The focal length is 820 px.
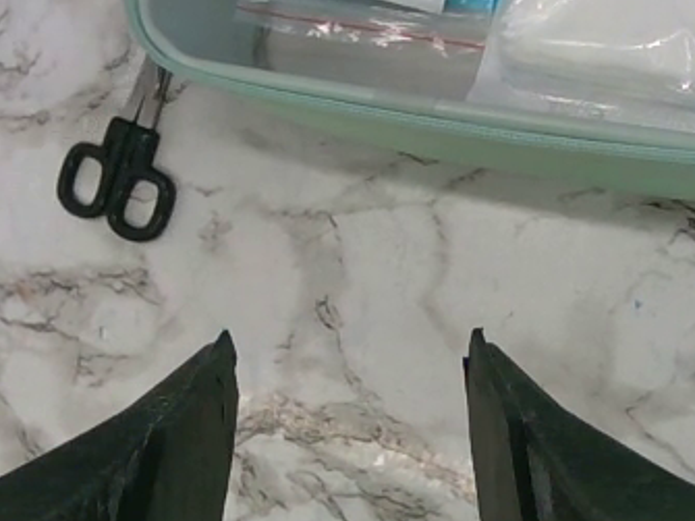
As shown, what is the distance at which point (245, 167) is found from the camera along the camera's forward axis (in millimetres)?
336

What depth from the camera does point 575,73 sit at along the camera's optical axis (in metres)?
0.26

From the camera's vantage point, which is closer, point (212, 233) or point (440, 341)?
point (440, 341)

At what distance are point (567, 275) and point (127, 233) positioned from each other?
18.7 centimetres

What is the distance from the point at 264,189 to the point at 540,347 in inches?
4.99

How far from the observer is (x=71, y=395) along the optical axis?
0.37 metres

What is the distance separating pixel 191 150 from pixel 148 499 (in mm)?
268

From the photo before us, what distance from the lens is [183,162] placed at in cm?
34.9

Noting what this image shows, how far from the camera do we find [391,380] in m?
0.30

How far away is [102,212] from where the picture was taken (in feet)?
1.19

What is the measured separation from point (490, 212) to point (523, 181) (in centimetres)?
1.6

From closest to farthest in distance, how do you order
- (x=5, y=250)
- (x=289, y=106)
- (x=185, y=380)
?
(x=185, y=380) < (x=289, y=106) < (x=5, y=250)

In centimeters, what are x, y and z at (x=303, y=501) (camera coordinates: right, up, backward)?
(-1.7, -9.3, -31.6)

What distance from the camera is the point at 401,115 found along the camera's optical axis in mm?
222

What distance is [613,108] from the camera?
0.858ft

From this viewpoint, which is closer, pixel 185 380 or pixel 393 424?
pixel 185 380

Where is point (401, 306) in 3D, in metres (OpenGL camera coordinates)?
(0.020, -0.017, -0.305)

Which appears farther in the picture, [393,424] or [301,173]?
[301,173]

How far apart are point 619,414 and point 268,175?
0.532 ft

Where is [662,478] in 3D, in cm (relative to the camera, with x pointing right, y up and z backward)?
(3.3, -2.3, -8.4)

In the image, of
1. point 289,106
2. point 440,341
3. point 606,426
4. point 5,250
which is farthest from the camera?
point 5,250

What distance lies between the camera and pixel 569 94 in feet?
0.88

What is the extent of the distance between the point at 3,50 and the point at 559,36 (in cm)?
27.2
